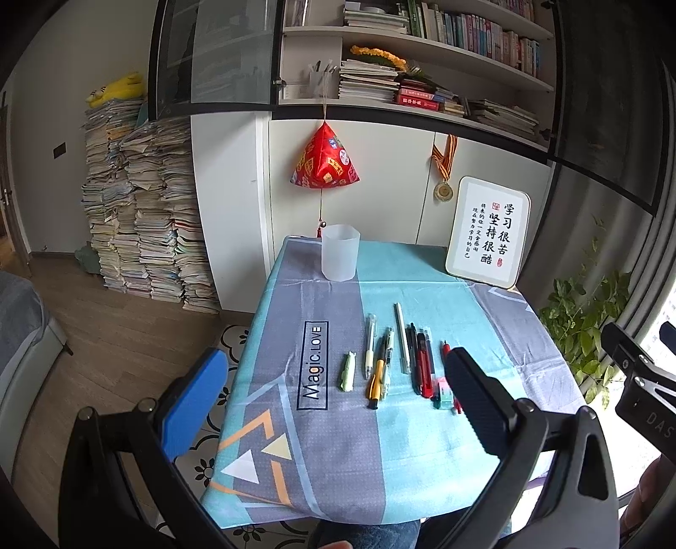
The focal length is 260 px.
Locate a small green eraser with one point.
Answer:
(445,388)

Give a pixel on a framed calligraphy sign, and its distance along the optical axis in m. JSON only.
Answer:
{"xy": [488, 232], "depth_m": 0.530}

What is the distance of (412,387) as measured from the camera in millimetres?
328

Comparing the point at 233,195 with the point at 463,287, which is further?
the point at 233,195

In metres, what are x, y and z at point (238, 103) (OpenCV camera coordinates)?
(-0.227, -0.387, 0.455)

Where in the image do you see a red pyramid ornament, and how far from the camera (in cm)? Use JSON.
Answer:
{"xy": [325, 160], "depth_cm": 63.0}

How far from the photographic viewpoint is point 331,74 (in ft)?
2.105

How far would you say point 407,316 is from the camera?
45.1 cm

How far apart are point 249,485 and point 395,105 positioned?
0.921m

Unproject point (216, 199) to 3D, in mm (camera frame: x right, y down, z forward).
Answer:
(-410, -256, 768)

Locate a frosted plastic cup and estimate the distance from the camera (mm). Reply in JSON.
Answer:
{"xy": [340, 257], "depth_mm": 498}

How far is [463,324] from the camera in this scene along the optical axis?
0.436 m

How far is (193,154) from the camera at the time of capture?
2.221 feet

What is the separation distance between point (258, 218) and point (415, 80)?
767 millimetres

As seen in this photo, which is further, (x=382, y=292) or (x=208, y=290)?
(x=208, y=290)

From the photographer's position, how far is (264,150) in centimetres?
73.1

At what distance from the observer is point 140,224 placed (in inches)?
36.37

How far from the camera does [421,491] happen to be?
0.671 feet

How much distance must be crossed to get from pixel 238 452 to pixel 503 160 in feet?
3.395

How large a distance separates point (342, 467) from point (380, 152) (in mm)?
793
